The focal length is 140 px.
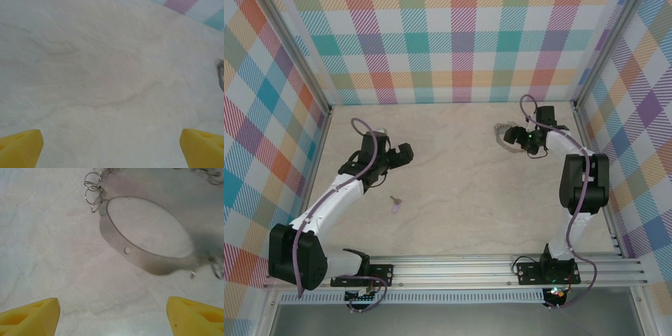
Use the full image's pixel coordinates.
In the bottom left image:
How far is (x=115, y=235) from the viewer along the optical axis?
6.99 inches

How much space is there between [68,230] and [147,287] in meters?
0.146

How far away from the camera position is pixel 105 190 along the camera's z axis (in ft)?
0.600

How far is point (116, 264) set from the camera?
17.8 cm

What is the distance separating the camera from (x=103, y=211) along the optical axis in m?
0.185

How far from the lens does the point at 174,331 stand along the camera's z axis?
0.084m

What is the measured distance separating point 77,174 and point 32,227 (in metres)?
0.139

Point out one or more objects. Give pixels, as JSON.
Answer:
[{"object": "keyring", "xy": [140, 259]}]

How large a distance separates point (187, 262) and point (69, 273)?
168mm

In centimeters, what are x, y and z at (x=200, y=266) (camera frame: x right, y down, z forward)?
(8.7, 1.4, 13.2)

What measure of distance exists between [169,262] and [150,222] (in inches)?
1.91

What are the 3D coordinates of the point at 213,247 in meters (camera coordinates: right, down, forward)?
(0.095, -0.005, 0.126)

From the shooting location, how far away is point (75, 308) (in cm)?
21.7

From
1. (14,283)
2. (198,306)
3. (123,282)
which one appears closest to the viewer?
(198,306)

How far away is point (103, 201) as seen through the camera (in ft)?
0.605

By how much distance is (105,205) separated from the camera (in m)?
0.183

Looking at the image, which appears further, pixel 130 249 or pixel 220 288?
pixel 130 249

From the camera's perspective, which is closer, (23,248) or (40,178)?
(40,178)
